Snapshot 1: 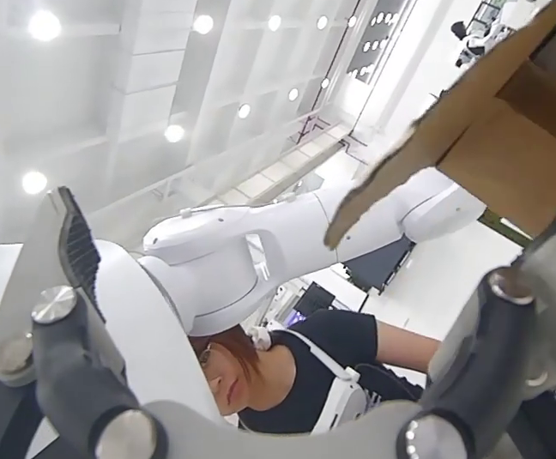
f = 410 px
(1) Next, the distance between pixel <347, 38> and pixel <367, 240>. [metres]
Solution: 6.96 meters or so.
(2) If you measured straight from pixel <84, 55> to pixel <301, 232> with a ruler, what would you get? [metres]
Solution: About 4.37 meters, straight-line.
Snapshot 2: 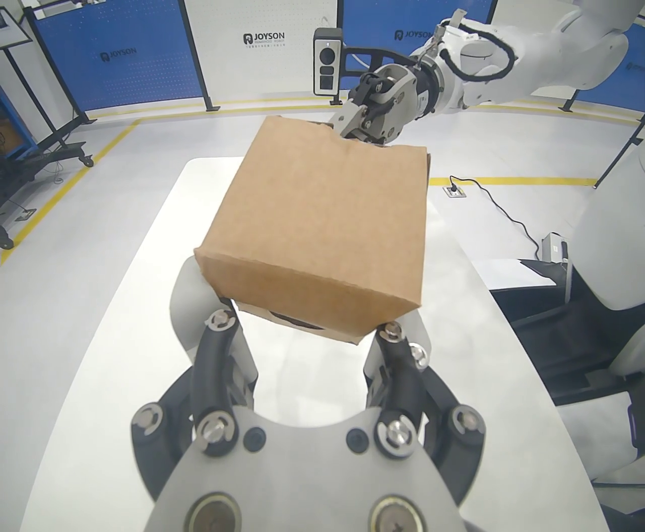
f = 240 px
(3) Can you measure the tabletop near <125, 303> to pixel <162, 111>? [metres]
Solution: About 3.39 meters, straight-line.
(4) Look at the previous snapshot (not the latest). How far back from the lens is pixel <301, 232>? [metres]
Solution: About 0.46 meters from the camera.
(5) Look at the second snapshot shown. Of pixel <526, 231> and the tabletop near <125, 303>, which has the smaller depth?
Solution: Closer: the tabletop near <125, 303>
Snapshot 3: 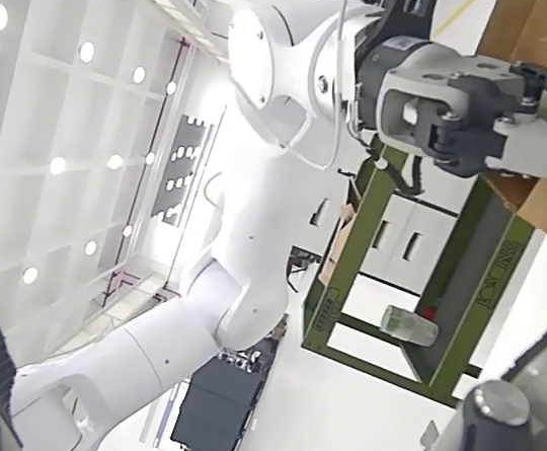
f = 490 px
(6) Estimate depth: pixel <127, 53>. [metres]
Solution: Pixel <127, 53> sits about 6.16 meters away.
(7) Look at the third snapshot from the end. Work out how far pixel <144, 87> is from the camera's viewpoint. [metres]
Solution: The depth is 4.42 meters.
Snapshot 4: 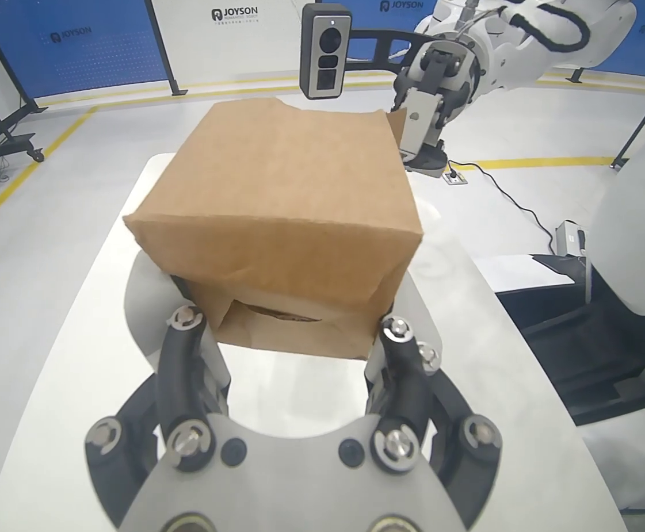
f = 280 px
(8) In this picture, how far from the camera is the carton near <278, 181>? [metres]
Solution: Depth: 0.08 meters.
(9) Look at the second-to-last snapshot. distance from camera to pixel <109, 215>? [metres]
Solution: Pixel <109, 215> sits about 6.73 meters away.
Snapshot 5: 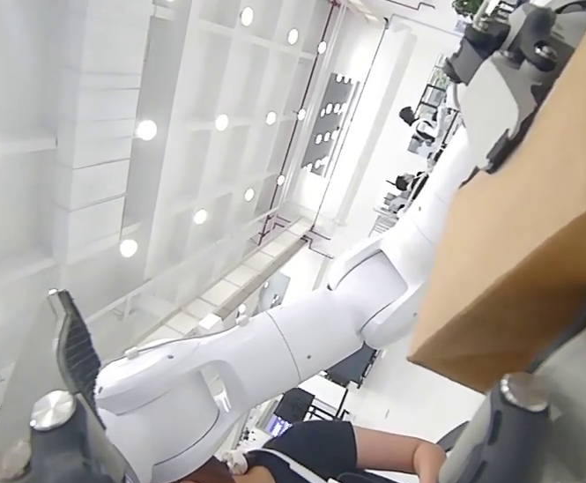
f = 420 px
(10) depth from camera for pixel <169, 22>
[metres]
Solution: About 4.51 meters.
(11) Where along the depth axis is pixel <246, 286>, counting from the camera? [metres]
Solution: It's 6.57 meters away.
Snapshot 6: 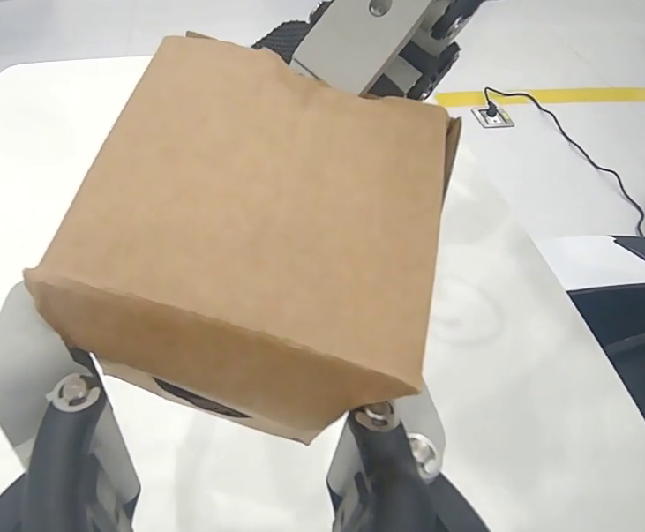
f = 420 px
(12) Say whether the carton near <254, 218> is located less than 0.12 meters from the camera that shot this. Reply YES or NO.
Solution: YES.
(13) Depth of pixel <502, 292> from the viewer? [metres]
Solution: About 0.41 meters from the camera.
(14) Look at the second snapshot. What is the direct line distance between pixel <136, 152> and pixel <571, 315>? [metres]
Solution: Straight line: 2.97 meters.
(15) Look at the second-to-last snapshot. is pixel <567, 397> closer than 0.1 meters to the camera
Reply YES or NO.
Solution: YES.
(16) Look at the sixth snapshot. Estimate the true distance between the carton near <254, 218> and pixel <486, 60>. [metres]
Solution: I get 2.31 meters.
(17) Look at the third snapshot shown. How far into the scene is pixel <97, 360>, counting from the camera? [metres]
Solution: Estimated at 0.49 meters.
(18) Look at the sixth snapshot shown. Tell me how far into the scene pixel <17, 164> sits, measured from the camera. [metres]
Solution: The camera is 0.42 meters from pixel <17, 164>.
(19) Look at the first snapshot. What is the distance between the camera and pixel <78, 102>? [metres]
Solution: I'd estimate 4.21 meters.
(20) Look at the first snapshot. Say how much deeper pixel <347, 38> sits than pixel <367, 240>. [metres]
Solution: By about 6.08 meters.
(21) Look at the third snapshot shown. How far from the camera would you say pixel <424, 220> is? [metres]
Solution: Looks like 1.93 meters.
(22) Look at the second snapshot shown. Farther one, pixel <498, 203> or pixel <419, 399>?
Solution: Pixel <498, 203> is further.
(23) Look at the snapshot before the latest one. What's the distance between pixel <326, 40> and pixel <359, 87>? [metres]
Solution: Roughly 0.97 meters in a straight line.
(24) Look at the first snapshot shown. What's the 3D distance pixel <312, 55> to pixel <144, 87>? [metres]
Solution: 3.05 meters
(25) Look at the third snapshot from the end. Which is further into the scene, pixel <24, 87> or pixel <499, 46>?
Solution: I'd go with pixel <24, 87>.
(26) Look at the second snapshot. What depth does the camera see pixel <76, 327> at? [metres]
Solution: Pixel <76, 327> sits about 1.01 meters away.
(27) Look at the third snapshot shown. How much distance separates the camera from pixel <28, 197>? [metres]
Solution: It's roughly 5.26 meters from the lens.
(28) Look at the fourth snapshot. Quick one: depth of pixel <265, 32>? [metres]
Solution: Maybe 2.39 meters.
